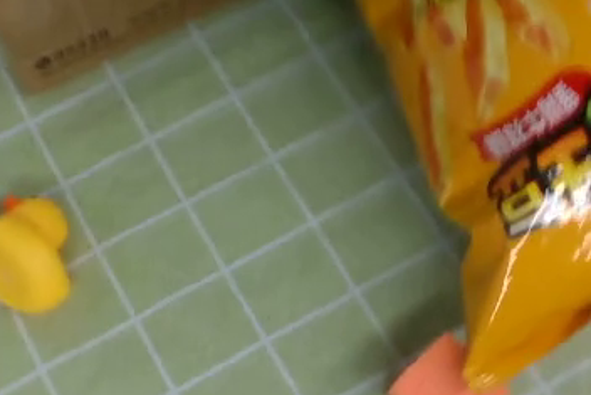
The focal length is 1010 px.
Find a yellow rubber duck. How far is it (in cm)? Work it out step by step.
Location: (17, 244)
Endpoints: (17, 198), (21, 311)
Apparent size = √((21 - 17)² + (311 - 198)²) = 113 px
Actual size ≈ 5.2 cm
Depth = focal length · actual size / apparent size = 1010 · 5.2 / 113 = 46.5 cm
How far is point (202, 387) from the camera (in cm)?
46.1
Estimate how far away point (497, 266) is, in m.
0.40
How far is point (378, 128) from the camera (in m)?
0.50
